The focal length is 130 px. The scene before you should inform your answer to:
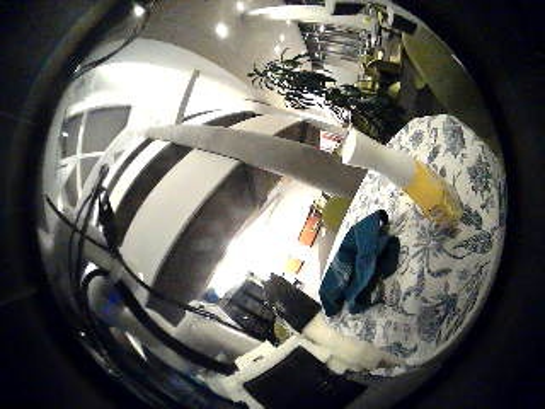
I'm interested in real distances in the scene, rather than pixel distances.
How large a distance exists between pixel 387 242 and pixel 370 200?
381 millimetres

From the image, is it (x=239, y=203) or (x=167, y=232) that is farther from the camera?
(x=239, y=203)

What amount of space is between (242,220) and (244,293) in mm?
2308

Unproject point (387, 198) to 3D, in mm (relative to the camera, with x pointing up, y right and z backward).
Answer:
(12, 427, -375)

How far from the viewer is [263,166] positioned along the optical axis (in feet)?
6.781

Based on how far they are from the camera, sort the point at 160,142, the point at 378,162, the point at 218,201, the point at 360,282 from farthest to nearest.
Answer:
the point at 160,142, the point at 218,201, the point at 360,282, the point at 378,162

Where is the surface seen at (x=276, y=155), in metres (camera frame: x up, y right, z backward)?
(0.710, 0.082, -1.940)

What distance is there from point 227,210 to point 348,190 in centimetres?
212.3

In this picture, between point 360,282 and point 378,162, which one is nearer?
point 378,162

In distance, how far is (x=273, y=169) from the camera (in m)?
2.019

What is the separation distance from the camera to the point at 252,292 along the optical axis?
3455 millimetres

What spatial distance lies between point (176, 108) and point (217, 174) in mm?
2990

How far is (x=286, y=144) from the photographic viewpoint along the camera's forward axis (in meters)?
1.850

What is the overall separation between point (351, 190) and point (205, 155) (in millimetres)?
2688

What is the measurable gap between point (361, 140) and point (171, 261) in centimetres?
236.9

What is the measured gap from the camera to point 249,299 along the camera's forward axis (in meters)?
3.237

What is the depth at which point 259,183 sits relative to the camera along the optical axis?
115.84 inches

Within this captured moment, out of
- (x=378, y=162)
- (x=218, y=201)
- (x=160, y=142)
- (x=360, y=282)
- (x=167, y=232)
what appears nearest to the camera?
(x=378, y=162)

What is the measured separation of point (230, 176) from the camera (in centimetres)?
214.7

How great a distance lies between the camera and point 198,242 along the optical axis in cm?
201.8

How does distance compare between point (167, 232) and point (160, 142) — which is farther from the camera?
point (160, 142)

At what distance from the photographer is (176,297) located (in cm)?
179.7

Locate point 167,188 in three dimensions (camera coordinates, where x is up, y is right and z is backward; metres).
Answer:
(0.246, -1.889, -1.960)
